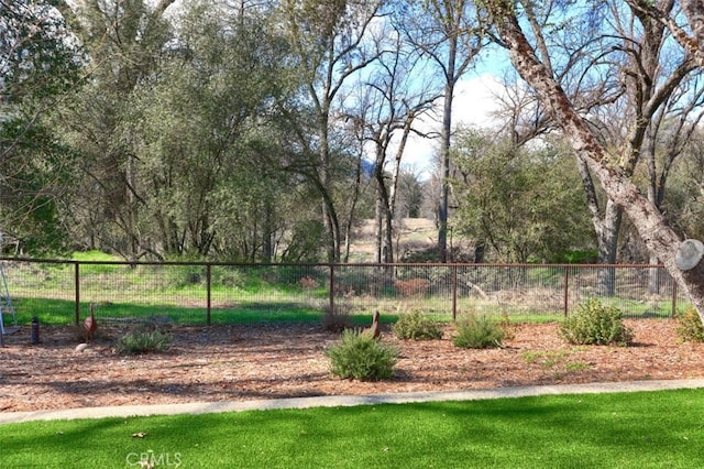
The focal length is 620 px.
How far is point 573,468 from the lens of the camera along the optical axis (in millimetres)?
4648

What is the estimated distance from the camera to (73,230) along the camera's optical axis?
73.2 ft

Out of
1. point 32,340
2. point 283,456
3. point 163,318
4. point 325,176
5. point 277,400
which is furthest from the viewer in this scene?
point 325,176

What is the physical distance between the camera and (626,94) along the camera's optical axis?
22.9m

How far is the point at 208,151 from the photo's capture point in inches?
814

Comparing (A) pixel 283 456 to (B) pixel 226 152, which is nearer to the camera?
(A) pixel 283 456

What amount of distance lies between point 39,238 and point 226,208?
7.56m

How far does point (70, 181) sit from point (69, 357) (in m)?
4.38

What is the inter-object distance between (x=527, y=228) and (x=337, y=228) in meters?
9.17

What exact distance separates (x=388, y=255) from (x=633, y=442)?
26532 millimetres

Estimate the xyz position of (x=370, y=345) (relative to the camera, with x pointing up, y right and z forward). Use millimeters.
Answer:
(-1447, 238, 8070)

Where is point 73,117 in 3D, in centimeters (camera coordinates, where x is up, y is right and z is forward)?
(396, -942, 2083)

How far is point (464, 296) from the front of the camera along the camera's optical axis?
1484 cm

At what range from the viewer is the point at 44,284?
48.1 ft

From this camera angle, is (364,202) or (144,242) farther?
(364,202)

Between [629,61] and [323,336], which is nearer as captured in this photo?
[323,336]

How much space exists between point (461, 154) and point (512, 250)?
427 cm

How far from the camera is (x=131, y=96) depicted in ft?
68.9

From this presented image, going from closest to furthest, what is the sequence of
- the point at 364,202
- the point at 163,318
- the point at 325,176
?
the point at 163,318, the point at 325,176, the point at 364,202

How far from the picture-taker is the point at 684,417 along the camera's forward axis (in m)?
5.93

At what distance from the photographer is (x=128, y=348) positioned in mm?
10094

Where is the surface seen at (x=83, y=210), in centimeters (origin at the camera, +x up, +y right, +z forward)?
(97, -1106, 2536)

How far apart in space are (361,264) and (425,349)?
4097 millimetres
